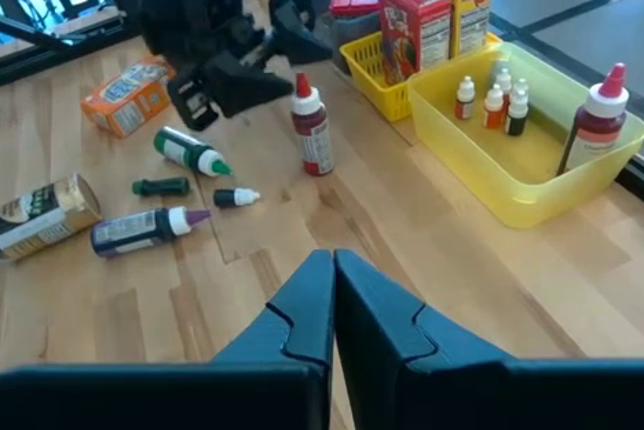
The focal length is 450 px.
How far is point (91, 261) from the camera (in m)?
0.461
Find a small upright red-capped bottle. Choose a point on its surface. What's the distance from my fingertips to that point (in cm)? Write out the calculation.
Where the fingertips would meet: pixel (339, 273), depth ≈ 10.9 cm
Small upright red-capped bottle: pixel (308, 126), depth ≈ 43.1 cm
Ahead = object depth − fingertip depth = 43.1 − 10.9 = 32.2 cm
Right of the fingertips ≈ 0.2 cm
Down from the fingertips ≈ -8.7 cm
Distance = √(ahead² + right² + down²) = √(32.2² + 0.2² + (-8.7)²) = 33.4 cm
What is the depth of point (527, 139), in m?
0.457
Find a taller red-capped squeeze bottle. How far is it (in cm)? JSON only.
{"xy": [600, 116], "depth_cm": 34.8}
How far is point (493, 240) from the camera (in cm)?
38.8
